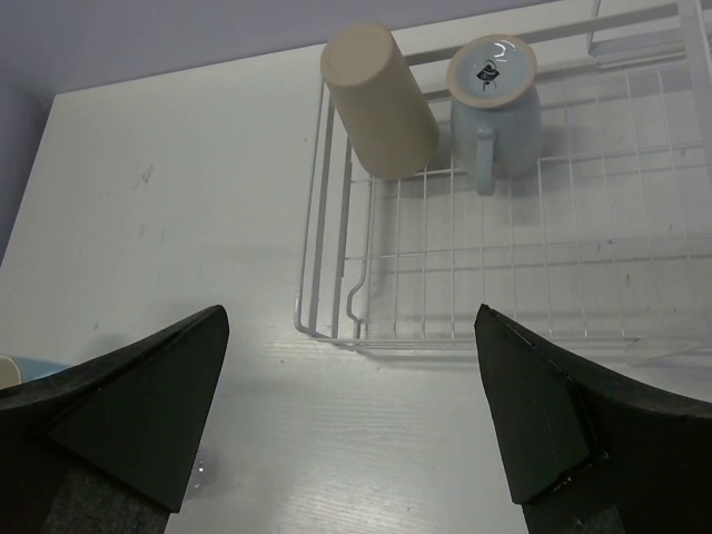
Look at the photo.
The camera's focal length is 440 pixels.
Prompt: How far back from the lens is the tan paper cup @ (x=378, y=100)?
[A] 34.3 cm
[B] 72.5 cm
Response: A

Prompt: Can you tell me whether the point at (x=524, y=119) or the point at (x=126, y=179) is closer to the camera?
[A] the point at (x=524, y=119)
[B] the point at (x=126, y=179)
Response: A

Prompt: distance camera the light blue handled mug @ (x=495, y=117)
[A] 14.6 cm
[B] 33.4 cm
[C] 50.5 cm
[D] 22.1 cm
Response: B

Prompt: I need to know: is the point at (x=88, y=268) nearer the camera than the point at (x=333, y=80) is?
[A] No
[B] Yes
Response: A

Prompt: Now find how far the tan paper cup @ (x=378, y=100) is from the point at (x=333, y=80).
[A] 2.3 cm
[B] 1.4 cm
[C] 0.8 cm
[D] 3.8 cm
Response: D

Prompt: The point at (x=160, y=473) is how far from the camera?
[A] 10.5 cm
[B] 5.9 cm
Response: A

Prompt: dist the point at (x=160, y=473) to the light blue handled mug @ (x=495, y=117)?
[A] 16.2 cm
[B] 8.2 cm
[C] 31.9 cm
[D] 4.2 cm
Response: C

